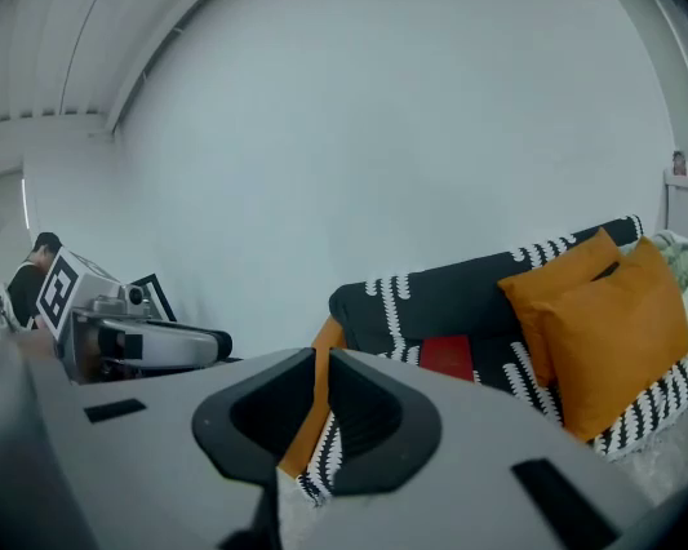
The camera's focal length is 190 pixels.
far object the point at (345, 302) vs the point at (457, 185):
the point at (345, 302)
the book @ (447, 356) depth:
24.3in
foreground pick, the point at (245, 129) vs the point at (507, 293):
the point at (507, 293)
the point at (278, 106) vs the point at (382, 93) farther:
the point at (278, 106)
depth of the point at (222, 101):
26.5in
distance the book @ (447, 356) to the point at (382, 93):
38.2in
